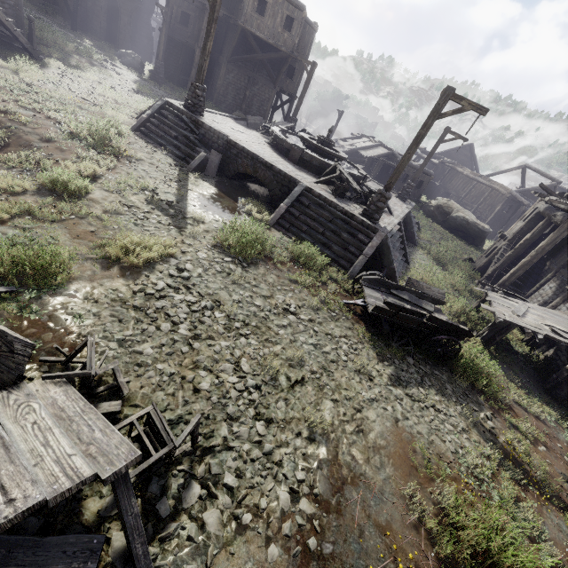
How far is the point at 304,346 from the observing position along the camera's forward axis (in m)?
6.43

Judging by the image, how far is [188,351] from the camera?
5059 millimetres

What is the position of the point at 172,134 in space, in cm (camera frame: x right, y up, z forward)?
(-496, 666, 1264)

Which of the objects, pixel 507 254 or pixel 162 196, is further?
pixel 507 254

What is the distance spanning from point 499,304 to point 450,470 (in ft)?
25.2

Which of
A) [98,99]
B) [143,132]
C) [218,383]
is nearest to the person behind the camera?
[218,383]

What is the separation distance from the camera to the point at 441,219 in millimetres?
27703

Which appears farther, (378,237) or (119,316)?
(378,237)

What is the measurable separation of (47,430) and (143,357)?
1801mm

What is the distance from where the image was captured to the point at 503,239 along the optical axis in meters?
17.2

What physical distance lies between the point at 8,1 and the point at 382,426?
84.6ft

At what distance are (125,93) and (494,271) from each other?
2405 cm

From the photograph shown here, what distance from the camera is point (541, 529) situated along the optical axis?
17.1 feet

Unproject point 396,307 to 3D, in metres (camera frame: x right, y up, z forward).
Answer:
(2.95, -0.62, 7.46)

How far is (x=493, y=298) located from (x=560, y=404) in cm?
389

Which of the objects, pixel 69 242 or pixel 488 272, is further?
pixel 488 272

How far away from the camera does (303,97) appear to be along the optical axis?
2058 cm

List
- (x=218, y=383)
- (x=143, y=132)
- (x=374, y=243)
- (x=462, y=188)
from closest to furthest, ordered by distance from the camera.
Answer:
(x=218, y=383) → (x=374, y=243) → (x=143, y=132) → (x=462, y=188)

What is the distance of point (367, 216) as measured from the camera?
11.3 meters

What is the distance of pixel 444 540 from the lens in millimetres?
4273

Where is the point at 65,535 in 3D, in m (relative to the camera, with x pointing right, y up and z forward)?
(-2.07, -2.38, 2.69)

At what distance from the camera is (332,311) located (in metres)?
8.01

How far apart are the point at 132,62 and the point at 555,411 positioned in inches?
1324
